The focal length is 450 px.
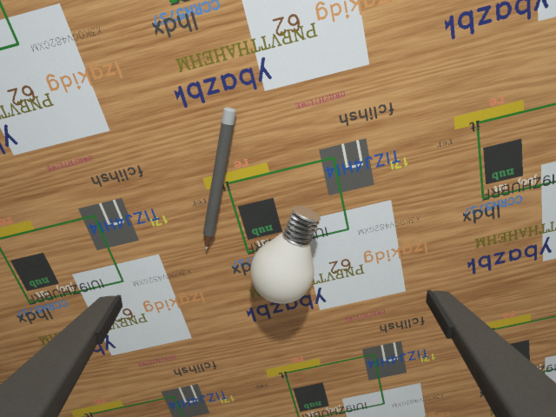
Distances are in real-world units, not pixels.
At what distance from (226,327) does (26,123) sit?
0.254 meters

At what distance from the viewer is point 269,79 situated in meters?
0.356

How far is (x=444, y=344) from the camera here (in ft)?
1.510

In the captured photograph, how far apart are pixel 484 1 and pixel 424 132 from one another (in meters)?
0.105

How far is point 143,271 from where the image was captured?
420mm

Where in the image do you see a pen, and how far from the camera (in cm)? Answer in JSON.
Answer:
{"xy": [219, 174], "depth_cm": 37.4}

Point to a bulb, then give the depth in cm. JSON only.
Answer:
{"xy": [287, 260], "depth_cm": 36.5}

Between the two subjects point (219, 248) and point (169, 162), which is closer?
point (169, 162)

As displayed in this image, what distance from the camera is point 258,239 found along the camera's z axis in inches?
16.13

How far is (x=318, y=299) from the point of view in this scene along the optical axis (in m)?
0.436

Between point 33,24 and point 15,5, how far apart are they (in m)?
0.017

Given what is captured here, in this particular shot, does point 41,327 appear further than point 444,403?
No

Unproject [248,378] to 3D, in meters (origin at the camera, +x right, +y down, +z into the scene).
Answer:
(-0.031, 0.178, 0.471)

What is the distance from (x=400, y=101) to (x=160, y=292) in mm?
277

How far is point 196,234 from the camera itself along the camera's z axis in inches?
15.99

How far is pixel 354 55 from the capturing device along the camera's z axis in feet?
1.150

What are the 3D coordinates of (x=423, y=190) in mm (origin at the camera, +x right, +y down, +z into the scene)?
(128, -16, 395)

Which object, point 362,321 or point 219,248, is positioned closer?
point 219,248

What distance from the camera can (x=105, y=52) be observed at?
34.6cm
